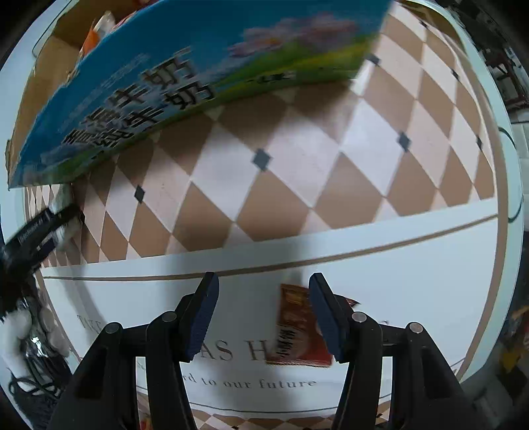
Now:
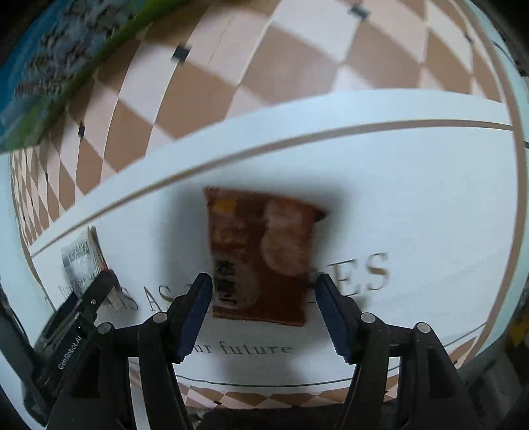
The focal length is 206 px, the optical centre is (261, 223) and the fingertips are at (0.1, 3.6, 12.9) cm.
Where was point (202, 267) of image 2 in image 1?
[267, 333]
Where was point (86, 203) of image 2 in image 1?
[142, 264]
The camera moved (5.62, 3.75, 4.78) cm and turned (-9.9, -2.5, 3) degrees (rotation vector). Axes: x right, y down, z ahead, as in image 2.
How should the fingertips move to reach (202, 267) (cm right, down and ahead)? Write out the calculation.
Match in image 1: (267, 333)
Lens distortion: noticeable, but triangulation still works here
With the camera's turn undone = (267, 333) rotated by (9.9, 2.5, -3) degrees = (280, 290)
Parallax in x = 280 − 202 = 78 px
Pixels from centre = 280 − 261 = 19 px
Depth = (focal length × move right − pixels from centre × move ahead) ÷ parallax = (206 × 5.62 − 19 × 4.78) ÷ 78 = (1157.72 − 90.82) ÷ 78 = 1066.9 ÷ 78 = 13.7 cm
Right of the camera ≈ -4.1 cm
Down from the camera ≈ 3.1 cm
From the fingertips = (right, down, depth) − fingertips = (-4.1, 3.1, 13.7) − (0.1, 3.6, 12.9) = (-4.2, -0.5, 0.8) cm
Between the fingers? maybe
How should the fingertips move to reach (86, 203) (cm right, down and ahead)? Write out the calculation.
Match in image 1: (142, 264)
Lens distortion: too large to triangulate
Depth ≈ 14.6 cm
Right of the camera ≈ -17.1 cm
Down from the camera ≈ -2.0 cm
From the fingertips = (right, down, depth) − fingertips = (-17.1, -2.0, 14.6) − (0.1, 3.6, 12.9) = (-17.2, -5.6, 1.7) cm
Between the fingers? no
